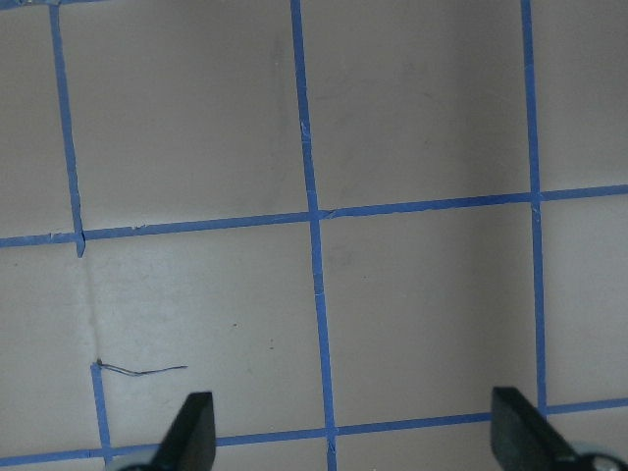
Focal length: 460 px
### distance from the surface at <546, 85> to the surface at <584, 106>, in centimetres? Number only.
4.7

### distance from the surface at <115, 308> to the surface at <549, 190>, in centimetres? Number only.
48.1

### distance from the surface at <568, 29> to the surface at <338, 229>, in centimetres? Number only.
31.8

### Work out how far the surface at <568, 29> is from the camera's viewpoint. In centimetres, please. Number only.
47.5

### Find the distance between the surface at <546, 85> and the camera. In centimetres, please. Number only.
47.9

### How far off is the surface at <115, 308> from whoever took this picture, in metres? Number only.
0.487

